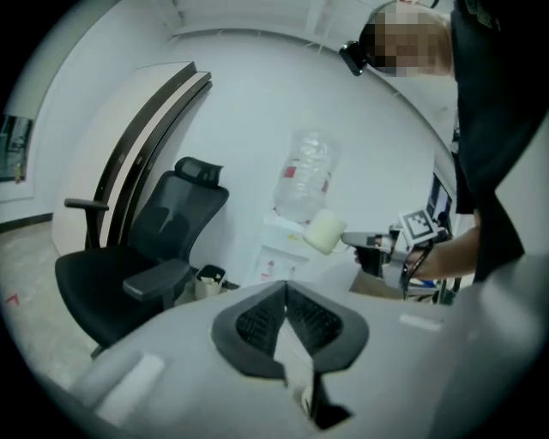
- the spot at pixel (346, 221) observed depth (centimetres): 100.8
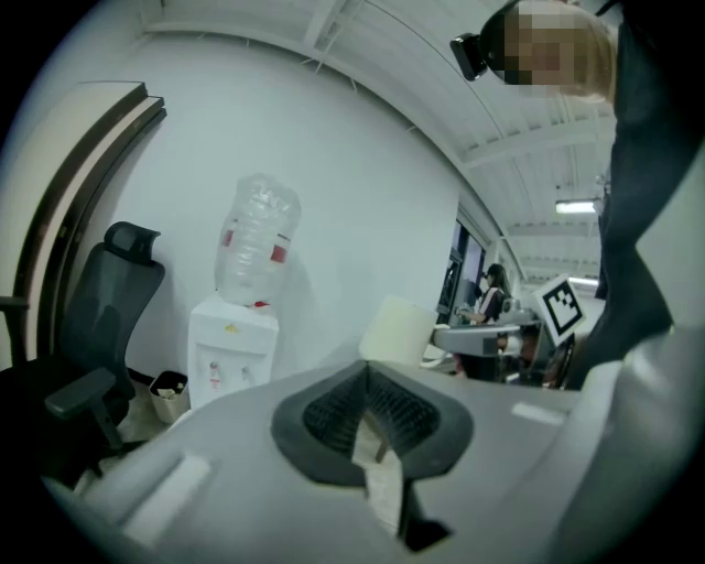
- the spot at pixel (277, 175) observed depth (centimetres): 81.3
